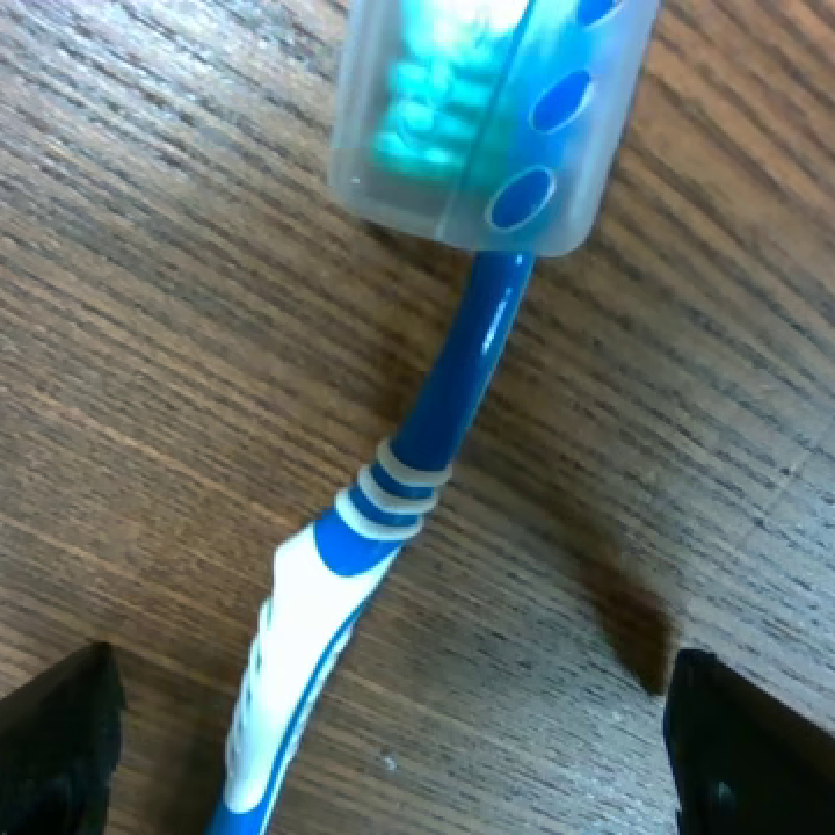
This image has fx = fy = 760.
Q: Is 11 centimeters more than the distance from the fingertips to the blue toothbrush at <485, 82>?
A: yes
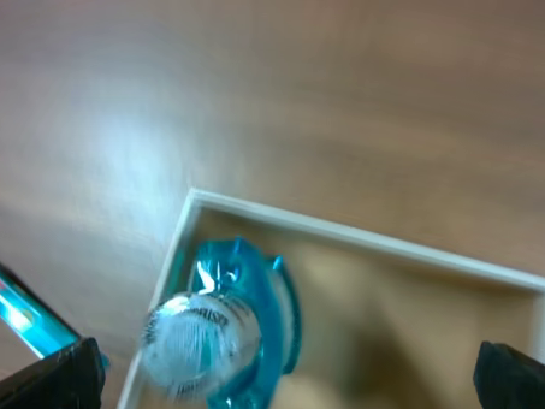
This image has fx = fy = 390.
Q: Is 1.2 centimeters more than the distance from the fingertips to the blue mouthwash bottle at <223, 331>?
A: no
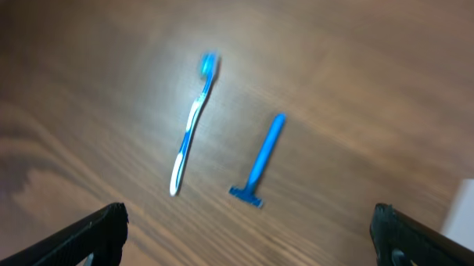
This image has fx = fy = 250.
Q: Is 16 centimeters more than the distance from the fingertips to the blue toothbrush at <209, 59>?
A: no
